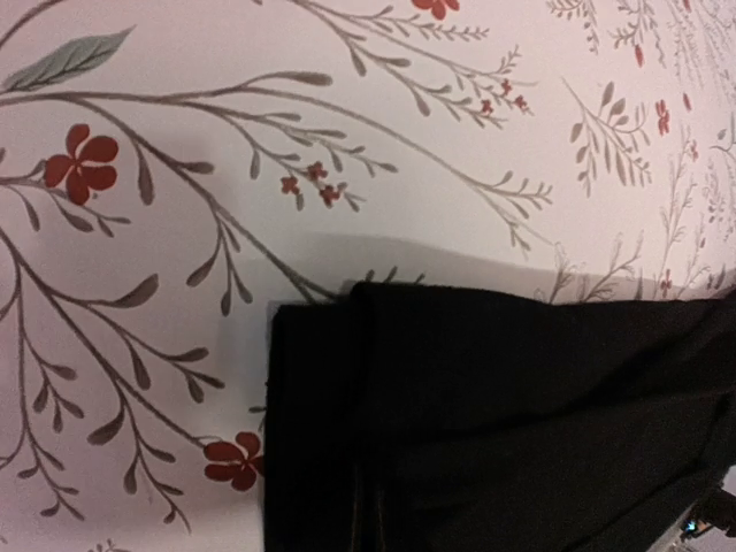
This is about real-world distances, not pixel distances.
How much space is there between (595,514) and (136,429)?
22.5 cm

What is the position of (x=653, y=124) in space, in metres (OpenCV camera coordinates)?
(0.125, -0.063, 0.130)

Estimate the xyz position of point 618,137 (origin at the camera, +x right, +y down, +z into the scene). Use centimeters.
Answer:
(9.4, -5.0, 11.9)

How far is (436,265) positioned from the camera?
9.6 cm

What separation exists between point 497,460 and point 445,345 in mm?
53

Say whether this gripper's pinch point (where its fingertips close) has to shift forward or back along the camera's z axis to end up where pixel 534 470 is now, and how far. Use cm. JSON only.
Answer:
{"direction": "forward", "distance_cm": 3.5}

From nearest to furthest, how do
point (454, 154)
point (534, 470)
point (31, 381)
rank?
point (31, 381)
point (454, 154)
point (534, 470)

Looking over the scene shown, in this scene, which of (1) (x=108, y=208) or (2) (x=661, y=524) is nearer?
(1) (x=108, y=208)

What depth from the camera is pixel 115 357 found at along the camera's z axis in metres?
0.07

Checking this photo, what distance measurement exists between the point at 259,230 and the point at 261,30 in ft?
0.14

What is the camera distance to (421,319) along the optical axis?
3.73 inches

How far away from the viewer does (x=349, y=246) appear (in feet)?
0.28

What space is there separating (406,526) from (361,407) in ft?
0.12

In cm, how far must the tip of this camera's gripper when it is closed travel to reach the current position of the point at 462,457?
3.4

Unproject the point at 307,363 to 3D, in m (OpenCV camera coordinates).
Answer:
(-0.013, 0.021, 0.087)

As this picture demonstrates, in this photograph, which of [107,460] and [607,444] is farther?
[607,444]

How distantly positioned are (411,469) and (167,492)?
0.217 feet

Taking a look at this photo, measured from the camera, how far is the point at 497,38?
0.301 feet

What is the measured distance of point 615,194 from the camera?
0.403 ft

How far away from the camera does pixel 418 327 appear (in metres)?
0.10

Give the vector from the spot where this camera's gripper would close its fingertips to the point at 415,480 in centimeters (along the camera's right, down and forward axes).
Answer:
(1.5, 0.9, 1.0)

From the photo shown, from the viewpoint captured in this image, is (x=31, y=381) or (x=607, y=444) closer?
(x=31, y=381)

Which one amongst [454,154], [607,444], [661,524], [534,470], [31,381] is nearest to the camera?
[31,381]

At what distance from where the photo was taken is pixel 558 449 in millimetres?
131

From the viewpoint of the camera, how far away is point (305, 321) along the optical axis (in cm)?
8.4

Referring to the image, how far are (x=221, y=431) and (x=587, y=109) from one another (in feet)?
0.47

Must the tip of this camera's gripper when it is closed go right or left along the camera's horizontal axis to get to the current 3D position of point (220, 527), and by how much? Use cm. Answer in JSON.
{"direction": "left", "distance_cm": 3.9}
